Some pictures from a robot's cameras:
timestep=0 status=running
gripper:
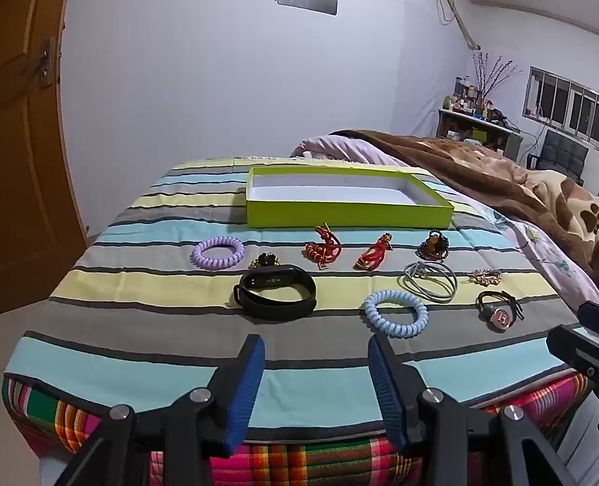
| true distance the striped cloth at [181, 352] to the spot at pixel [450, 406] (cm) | 17.1 |
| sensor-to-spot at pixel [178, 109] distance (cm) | 115.7 |
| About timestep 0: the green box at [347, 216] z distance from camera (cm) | 33.7 |
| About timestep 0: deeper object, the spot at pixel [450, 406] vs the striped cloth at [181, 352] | striped cloth at [181, 352] |
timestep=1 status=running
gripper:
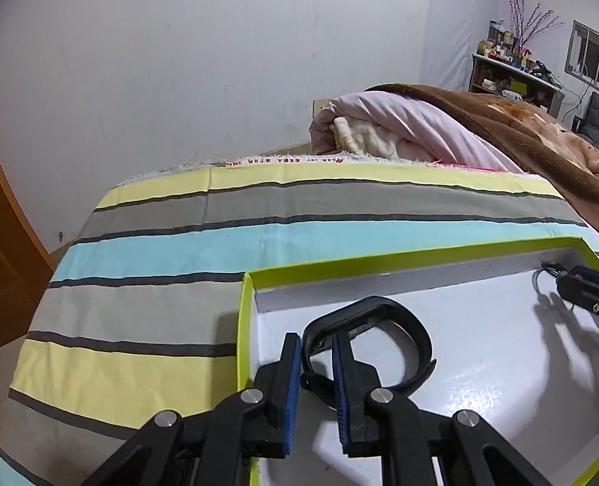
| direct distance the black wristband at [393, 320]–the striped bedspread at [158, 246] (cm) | 17.3 |
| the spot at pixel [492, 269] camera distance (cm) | 16.1 |
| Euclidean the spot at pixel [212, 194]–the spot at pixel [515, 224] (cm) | 28.7 |
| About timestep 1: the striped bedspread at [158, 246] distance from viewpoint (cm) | 19.9 |
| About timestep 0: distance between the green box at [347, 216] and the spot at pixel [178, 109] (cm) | 120.9 |
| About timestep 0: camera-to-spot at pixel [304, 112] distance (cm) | 152.1 |
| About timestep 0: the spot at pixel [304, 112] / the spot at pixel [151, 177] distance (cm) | 90.5 |
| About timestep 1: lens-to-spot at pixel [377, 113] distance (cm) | 48.9 |
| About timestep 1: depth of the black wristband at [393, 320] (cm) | 14.0 |
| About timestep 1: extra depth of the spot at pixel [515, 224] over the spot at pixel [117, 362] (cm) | 8.3 |
